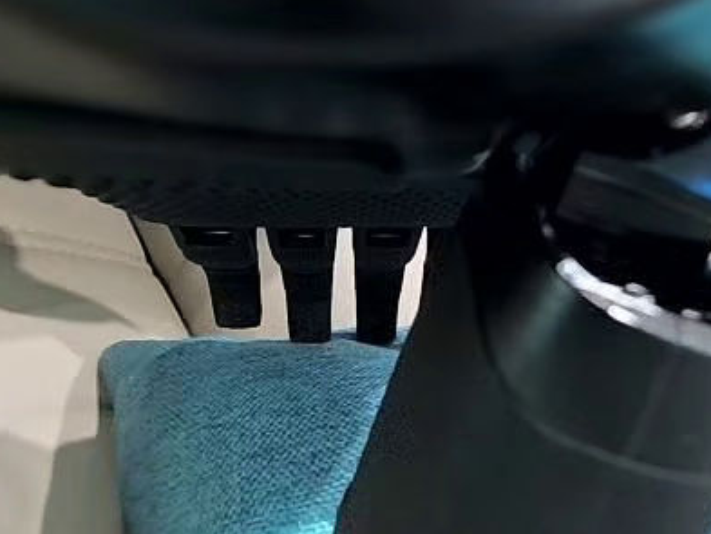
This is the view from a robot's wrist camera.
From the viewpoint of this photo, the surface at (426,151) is 2.6 in away.
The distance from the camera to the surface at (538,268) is 2.3 in.
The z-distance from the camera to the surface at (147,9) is 2.0 in.
